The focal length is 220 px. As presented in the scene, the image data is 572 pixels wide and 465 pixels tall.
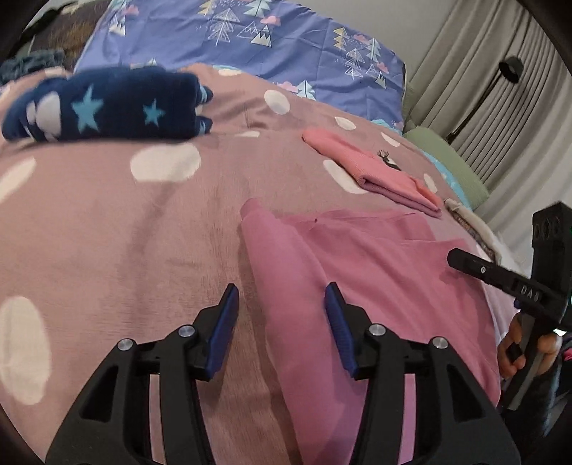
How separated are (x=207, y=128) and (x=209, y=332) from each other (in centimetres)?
31.3

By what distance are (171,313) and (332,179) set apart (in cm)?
19.5

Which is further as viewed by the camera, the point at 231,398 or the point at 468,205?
the point at 468,205

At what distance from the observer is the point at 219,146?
8.14 inches

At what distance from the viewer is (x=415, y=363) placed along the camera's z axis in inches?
2.41

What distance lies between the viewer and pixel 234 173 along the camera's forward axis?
0.602 feet

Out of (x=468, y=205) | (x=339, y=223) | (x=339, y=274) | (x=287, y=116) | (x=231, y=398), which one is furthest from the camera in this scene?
(x=468, y=205)

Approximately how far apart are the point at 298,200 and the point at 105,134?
0.754ft

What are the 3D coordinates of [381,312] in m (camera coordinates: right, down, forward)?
(0.060, 0.050, 0.123)

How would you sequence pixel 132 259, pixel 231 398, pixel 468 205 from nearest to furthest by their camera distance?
pixel 231 398 → pixel 132 259 → pixel 468 205

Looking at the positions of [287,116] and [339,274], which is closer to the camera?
[339,274]

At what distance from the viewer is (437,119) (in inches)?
38.60

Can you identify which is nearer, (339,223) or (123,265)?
(123,265)

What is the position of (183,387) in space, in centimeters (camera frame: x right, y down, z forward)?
(-3.0, 4.5, 4.8)

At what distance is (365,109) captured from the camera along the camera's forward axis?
830 millimetres

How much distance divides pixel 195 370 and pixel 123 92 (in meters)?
0.256

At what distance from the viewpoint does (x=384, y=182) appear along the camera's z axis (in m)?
0.249

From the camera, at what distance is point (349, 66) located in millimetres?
753

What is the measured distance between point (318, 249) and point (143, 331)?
116mm

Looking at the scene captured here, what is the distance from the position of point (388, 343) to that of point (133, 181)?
0.189 meters

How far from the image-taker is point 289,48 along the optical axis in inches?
25.52

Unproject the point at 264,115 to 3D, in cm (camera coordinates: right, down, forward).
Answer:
(-4.4, -23.6, 40.2)

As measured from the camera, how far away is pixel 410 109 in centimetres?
113.1
